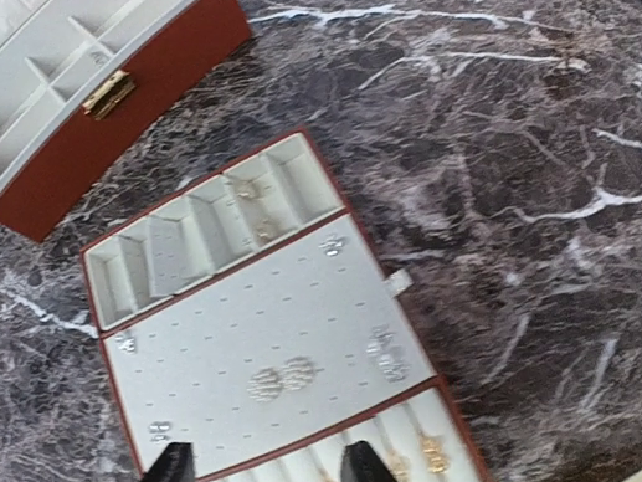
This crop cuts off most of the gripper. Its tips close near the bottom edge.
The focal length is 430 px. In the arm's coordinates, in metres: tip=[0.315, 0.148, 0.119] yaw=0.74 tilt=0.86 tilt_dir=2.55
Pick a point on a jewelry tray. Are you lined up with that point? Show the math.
Jewelry tray: at (248, 337)
Spot straight below the gripper: (323, 436)
Gap right in the picture ≈ -0.035 m
Gap up in the picture ≈ 0.047 m
Picture right, in the arm's axes = (cos(yaw), sin(yaw)) = (cos(0.74), sin(0.74)) = (0.738, 0.674)
Picture up, in the arm's axes = (-sin(yaw), cos(yaw)) = (-0.674, 0.738)
Move = gap right × picture right + gap up × picture up = -0.035 × (0.738, 0.674) + 0.047 × (-0.674, 0.738) = (-0.058, 0.011) m
New position = tip + move = (0.315, 0.148) + (-0.058, 0.011) = (0.257, 0.159) m
Distance to move = √((-0.058)² + 0.011²) = 0.059 m
Lined up (within 0.02 m)? 0.059 ≥ 0.02, so no
